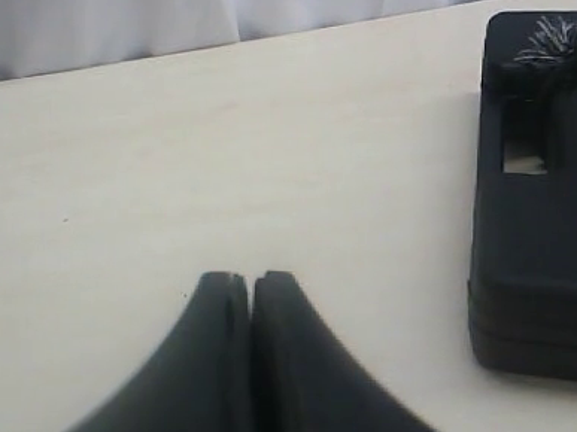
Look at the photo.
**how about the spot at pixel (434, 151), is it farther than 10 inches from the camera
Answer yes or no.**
yes

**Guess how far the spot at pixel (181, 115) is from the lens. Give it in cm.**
approximately 52.9 centimetres

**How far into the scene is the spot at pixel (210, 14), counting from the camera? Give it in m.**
approximately 0.588 metres

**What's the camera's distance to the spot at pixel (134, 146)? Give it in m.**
approximately 0.503 metres

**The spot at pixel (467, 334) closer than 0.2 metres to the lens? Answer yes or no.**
no

